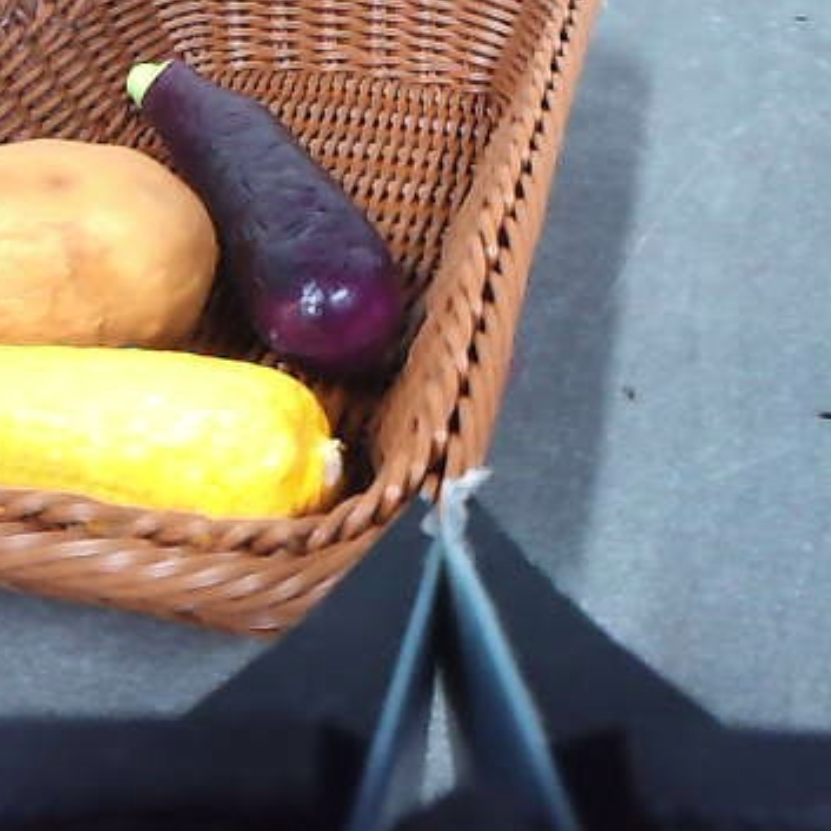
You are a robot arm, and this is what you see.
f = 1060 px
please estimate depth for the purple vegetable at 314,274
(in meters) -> 0.25 meters
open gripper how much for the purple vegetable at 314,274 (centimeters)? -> 3 centimeters
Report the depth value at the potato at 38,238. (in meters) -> 0.24 meters
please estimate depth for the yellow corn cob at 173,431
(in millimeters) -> 213 millimeters
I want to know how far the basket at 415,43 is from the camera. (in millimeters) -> 399 millimeters
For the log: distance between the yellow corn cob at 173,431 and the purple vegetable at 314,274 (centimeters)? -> 6 centimeters
